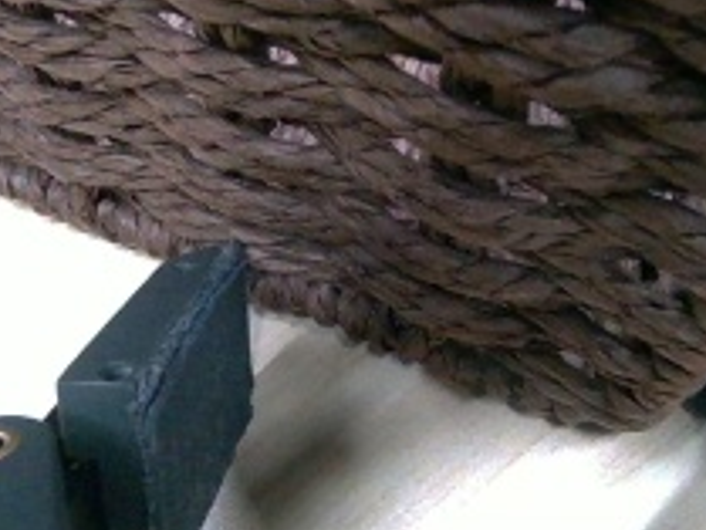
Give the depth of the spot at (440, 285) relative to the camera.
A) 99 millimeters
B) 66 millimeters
A) 99 millimeters
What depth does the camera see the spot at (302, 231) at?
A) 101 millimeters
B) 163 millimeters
A) 101 millimeters
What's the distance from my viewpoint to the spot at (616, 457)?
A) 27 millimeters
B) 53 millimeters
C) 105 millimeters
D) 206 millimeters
C) 105 millimeters
